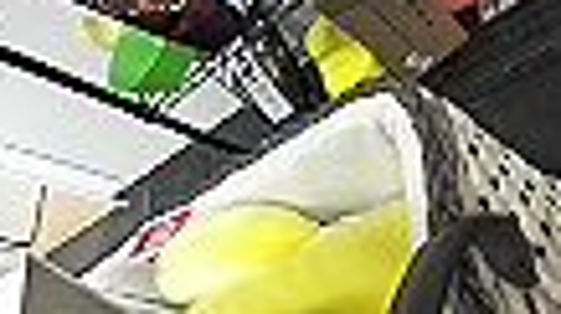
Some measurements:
pixel (275, 254) depth estimate = 35.5 centimeters.
pixel (203, 295) depth from viewpoint = 35.8 centimeters.
pixel (177, 285) depth (from camera) = 36.9 centimeters.
pixel (167, 275) camera range = 37.2 centimeters.
true distance pixel (213, 275) to pixel (223, 270) = 1.0 centimeters.
